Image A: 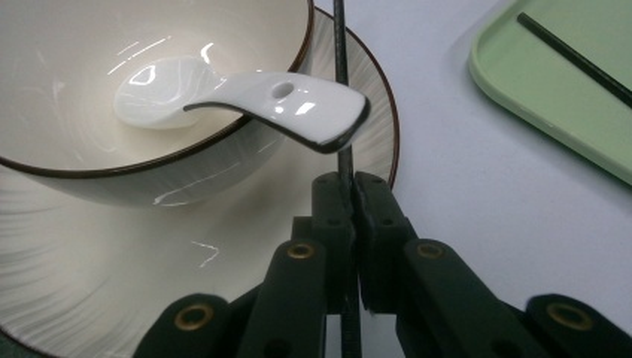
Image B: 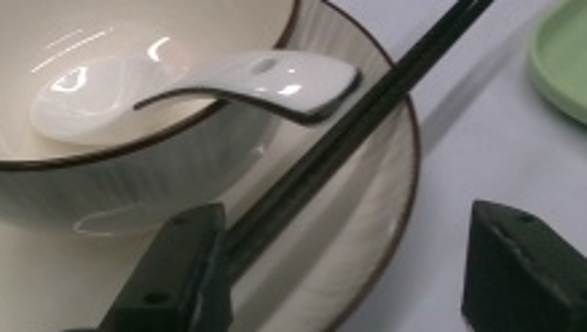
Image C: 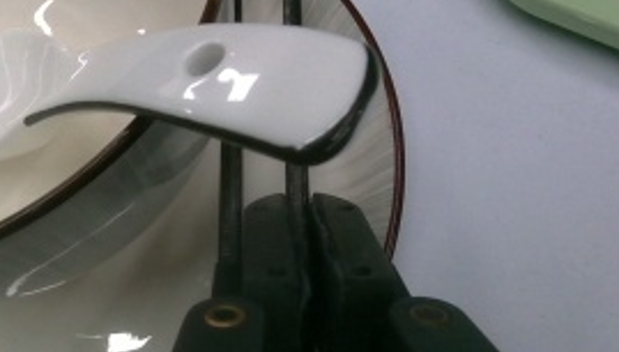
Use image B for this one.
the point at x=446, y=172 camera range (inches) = 8.2
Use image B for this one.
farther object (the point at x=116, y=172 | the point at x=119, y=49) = point at x=119, y=49
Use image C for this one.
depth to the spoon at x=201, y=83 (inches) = 2.4
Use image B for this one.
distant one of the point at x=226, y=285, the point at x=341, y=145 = point at x=341, y=145
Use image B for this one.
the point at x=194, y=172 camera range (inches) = 5.5
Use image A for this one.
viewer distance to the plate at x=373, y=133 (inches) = 5.6
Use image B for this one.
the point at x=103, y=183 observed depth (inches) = 5.0
